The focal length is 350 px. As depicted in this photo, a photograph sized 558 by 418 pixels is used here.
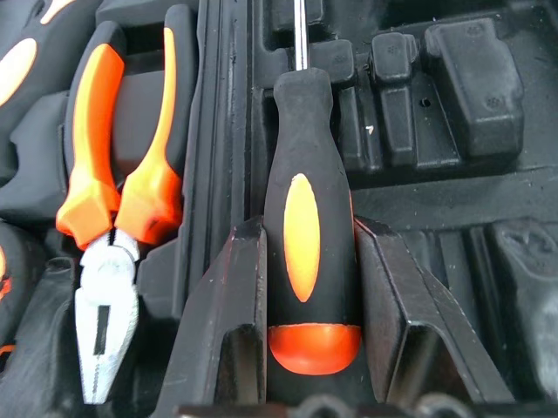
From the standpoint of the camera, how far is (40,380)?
0.100 metres

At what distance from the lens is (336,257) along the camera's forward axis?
78 mm

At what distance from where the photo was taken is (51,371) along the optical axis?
0.329 ft

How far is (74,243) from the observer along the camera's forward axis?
0.400ft

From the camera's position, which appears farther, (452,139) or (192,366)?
(452,139)

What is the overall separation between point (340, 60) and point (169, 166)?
0.069 metres

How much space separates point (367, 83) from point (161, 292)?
0.322 feet

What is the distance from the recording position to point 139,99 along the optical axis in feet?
0.445

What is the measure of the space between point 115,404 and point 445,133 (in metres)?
0.130

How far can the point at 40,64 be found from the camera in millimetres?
142

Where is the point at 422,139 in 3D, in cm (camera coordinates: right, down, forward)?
(4.6, -2.3, 11.3)

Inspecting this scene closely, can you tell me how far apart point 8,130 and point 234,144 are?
0.098 m

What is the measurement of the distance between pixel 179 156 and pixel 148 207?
0.020m

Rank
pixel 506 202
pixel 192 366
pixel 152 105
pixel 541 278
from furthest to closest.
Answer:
1. pixel 152 105
2. pixel 506 202
3. pixel 541 278
4. pixel 192 366

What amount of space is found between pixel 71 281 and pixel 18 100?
8.2 cm

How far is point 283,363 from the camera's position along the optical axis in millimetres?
74

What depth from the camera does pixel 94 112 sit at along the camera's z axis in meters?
0.130

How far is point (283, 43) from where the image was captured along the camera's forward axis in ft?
0.466

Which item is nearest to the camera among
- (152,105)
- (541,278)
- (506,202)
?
(541,278)

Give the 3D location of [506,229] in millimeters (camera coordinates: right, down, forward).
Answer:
(63, 5, 95)

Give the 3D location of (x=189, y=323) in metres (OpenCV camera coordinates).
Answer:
(-0.016, 0.020, 0.060)

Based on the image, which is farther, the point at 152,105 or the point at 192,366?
the point at 152,105

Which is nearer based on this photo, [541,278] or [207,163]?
[541,278]
